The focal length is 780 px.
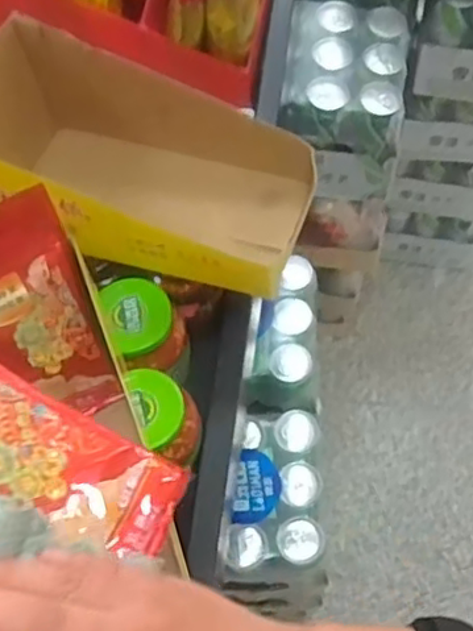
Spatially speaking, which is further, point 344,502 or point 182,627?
point 344,502

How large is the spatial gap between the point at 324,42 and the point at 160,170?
1.351 feet

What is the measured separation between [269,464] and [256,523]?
71mm

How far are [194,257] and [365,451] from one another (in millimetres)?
901

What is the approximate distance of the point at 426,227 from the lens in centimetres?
145.3

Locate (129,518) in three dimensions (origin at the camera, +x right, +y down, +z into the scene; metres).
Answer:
(-0.052, 0.100, 0.383)

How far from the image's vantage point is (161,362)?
63.3 cm

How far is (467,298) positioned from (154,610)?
128.7 centimetres

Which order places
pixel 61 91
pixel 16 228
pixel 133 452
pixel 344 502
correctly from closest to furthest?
1. pixel 133 452
2. pixel 16 228
3. pixel 61 91
4. pixel 344 502

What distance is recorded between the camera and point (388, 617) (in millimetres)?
1270

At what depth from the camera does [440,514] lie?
4.406ft

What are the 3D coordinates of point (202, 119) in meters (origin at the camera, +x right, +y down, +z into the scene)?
(-0.026, -0.156, 0.627)

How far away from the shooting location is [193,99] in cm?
61.9

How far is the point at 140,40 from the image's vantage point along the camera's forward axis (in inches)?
28.96

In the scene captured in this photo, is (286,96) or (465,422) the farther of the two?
(465,422)

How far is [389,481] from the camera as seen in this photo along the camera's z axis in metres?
1.37

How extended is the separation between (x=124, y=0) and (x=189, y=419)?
43.2 cm

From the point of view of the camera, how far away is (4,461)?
1.186 ft

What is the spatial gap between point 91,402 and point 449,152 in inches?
35.02

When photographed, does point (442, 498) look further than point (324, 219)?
Yes

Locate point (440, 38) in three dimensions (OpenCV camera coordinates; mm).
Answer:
(277, -374, 1041)

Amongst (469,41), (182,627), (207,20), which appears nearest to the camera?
(182,627)

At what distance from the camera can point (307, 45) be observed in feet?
3.16
